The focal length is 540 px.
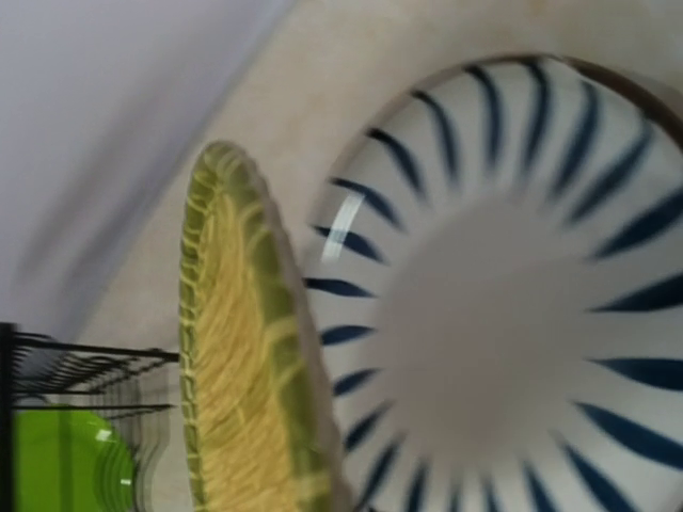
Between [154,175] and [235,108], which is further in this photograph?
[154,175]

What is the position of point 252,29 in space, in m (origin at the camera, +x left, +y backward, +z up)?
(0.071, -0.440, 0.193)

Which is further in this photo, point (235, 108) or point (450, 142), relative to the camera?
point (235, 108)

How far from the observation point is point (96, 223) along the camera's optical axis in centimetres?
61.3

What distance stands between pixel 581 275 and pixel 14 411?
1.028ft

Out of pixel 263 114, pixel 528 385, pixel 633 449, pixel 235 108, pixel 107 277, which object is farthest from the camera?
pixel 107 277

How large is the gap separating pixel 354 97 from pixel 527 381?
196 mm

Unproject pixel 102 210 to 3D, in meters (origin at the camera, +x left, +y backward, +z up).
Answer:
(0.268, -0.595, 0.053)

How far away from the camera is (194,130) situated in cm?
52.5

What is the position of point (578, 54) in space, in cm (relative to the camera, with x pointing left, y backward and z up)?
(-9.7, -19.9, 8.1)

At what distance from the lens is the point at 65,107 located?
1.493 feet

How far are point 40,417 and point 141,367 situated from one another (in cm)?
12.0

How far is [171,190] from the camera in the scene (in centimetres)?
52.3

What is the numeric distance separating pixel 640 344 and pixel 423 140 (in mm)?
124

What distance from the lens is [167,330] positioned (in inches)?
19.06

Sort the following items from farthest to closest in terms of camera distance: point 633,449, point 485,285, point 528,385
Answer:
point 485,285, point 528,385, point 633,449

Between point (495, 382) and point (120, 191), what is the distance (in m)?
0.500

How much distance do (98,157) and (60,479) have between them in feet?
1.084

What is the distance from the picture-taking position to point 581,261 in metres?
0.172

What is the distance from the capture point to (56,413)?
516mm

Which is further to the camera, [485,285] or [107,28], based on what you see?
[107,28]

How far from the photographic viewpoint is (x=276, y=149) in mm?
371

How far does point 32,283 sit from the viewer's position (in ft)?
2.248
